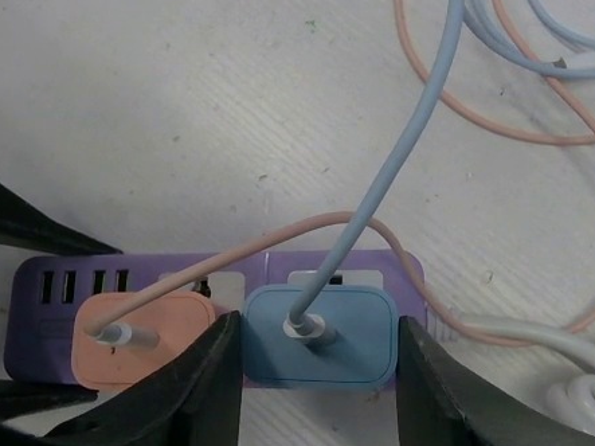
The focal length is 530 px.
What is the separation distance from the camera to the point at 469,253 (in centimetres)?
20.5

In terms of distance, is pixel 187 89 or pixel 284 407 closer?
pixel 284 407

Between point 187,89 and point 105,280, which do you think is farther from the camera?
point 187,89

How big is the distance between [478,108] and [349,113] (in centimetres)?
5.2

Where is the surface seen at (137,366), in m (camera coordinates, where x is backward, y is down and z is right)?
(-0.145, 0.039, -0.044)

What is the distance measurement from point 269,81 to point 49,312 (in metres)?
0.129

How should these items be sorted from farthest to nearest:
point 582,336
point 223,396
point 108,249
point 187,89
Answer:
point 187,89, point 108,249, point 582,336, point 223,396

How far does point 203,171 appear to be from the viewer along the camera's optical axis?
234 millimetres

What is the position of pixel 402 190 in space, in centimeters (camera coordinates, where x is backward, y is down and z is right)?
(-21.5, -1.3, 4.3)

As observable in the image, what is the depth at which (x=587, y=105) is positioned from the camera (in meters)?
0.205

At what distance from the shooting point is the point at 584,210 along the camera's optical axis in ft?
0.653

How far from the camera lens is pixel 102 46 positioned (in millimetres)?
255

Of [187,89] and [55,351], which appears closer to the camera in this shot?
[55,351]

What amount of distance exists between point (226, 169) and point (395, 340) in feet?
0.415

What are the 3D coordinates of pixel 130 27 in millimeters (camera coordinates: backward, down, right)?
(-253, -89, -76)

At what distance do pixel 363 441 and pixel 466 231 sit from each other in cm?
9.2

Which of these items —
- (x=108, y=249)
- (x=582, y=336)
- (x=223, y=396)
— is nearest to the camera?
(x=223, y=396)

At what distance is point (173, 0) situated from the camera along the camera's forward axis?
25.1 centimetres

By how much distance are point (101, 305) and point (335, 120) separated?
0.123m

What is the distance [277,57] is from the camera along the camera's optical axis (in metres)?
0.236

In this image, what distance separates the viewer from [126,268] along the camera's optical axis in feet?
0.645

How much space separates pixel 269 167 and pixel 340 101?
0.134ft

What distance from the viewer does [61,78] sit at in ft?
0.841
